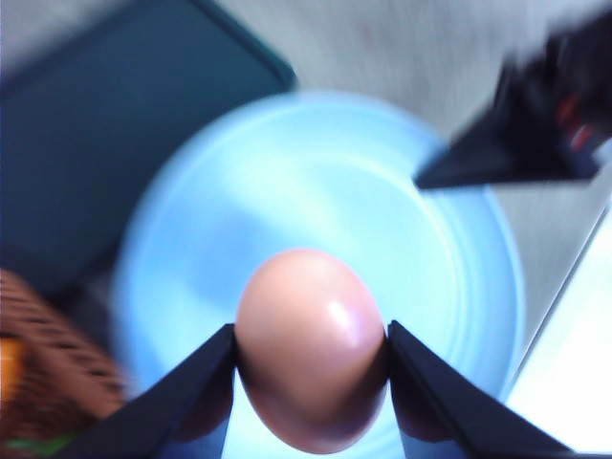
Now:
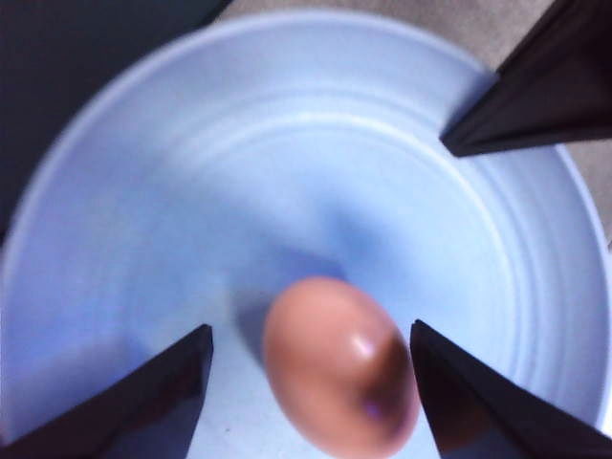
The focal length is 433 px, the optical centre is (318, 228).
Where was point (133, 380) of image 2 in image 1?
on the gripper
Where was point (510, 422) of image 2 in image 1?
on the gripper
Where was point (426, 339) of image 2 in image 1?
on the gripper
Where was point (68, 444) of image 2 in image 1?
on the gripper
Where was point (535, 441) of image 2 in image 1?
on the gripper
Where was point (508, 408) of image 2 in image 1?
on the gripper
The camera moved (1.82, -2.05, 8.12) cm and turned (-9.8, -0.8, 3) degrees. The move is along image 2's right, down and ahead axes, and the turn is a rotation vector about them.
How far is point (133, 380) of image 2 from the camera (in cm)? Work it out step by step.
Match in image 1: it moves with the camera, so can't triangulate
Depth ≈ 9.1 cm
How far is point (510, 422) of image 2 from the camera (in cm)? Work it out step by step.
Match in image 1: it moves with the camera, so can't triangulate
Depth ≈ 7.5 cm
